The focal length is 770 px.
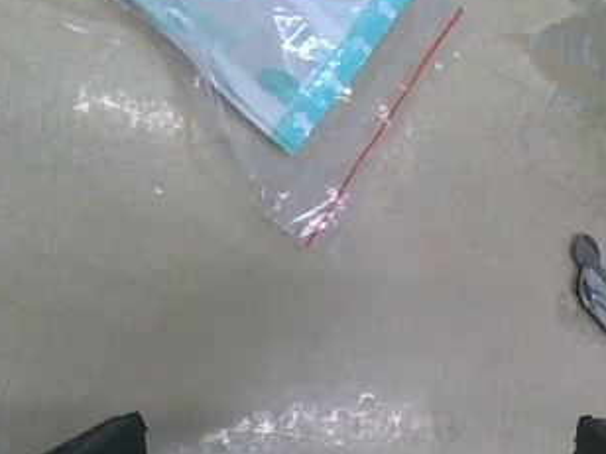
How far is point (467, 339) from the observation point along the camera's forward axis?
0.23 m

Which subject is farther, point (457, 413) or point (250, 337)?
point (457, 413)

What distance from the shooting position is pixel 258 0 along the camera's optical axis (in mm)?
205

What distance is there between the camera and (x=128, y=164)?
20.3 cm

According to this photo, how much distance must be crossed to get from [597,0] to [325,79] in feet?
0.34

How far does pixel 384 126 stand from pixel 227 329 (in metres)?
0.07

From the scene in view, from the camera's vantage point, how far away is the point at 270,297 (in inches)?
8.46

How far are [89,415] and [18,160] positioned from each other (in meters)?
0.07

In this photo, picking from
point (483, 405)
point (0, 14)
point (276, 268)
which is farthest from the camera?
point (483, 405)

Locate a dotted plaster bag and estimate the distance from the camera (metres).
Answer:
[231, 6], 0.203 metres

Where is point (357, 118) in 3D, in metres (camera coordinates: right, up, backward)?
(0.016, 0.030, -0.221)

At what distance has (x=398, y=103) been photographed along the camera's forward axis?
0.741 ft

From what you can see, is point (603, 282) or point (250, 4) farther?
point (603, 282)

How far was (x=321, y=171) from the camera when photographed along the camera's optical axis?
8.56 inches

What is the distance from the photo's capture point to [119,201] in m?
0.20

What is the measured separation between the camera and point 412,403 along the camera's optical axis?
229 millimetres

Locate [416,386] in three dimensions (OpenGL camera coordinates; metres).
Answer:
(0.035, -0.049, -0.229)

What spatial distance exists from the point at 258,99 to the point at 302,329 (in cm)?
6.4
